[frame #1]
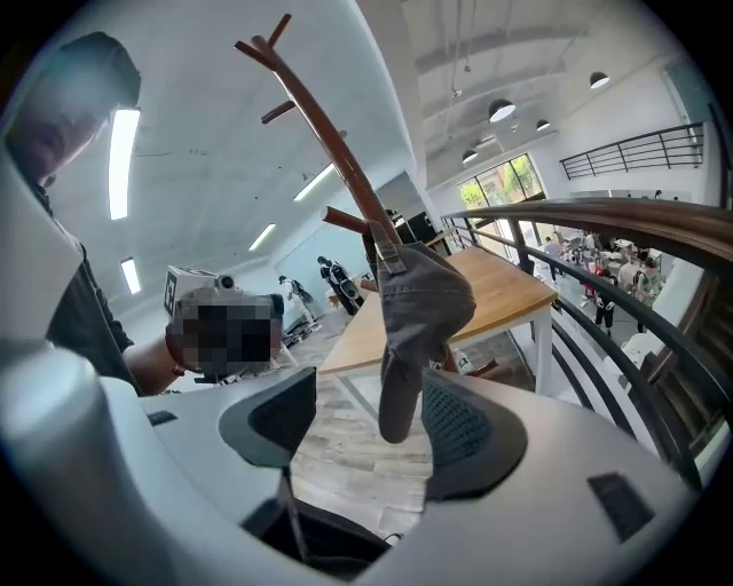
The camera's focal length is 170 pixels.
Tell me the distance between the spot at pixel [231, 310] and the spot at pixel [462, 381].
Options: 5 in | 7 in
7 in

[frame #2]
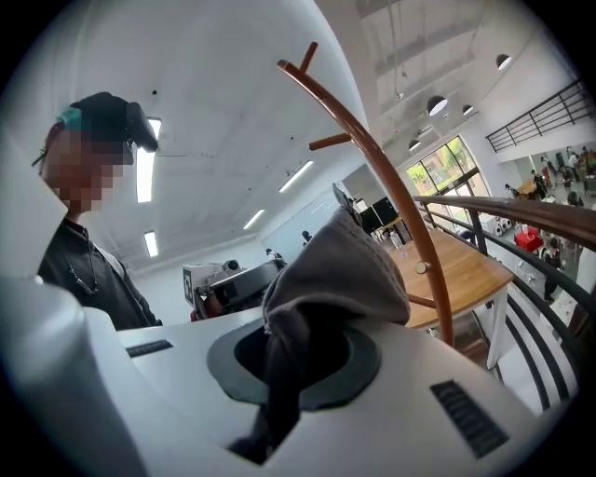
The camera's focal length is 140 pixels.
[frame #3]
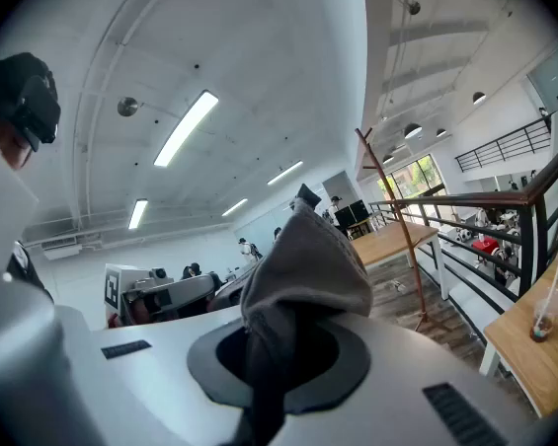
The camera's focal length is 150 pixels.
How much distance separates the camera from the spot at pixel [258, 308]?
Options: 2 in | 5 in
2 in

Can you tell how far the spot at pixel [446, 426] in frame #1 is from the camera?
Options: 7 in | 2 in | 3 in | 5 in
2 in

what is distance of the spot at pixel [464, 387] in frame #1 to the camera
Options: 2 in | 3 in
2 in

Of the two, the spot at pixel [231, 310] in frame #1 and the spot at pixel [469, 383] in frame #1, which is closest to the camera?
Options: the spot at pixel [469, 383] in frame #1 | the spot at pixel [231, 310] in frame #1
the spot at pixel [469, 383] in frame #1

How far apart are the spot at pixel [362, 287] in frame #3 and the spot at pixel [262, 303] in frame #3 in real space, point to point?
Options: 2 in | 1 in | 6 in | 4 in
2 in

